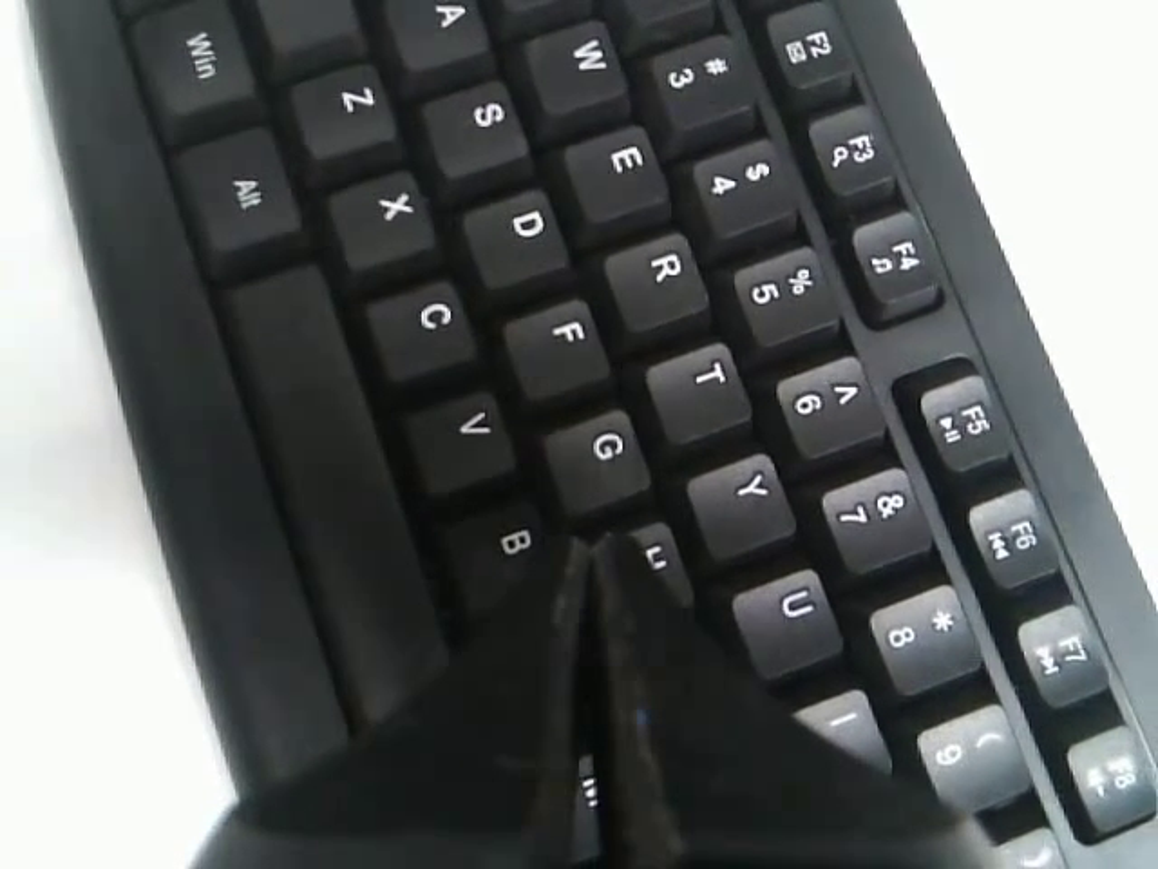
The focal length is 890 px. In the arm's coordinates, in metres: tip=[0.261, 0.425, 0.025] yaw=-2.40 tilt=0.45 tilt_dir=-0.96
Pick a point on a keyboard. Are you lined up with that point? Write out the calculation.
Keyboard: at (527, 225)
Where the gripper would land: (579, 628)
Gap right in the image ≈ -0.009 m
Gap up in the image ≈ 0.063 m
Image right, in the arm's axes = (cos(yaw), sin(yaw)) = (cos(-2.40), sin(-2.40)) = (-0.737, -0.675)
Image up, in the arm's axes = (-sin(yaw), cos(yaw)) = (0.675, -0.737)
Move = gap right · image right + gap up · image up = -0.009 · (-0.737, -0.675) + 0.063 · (0.675, -0.737) = (0.049, -0.040) m
Target = tip + move = (0.261, 0.425) + (0.049, -0.040) = (0.310, 0.385) m
Distance to move = √(0.049² + (-0.040)²) = 0.063 m
Lined up (within 0.02 m)? 0.063 ≥ 0.02, so no
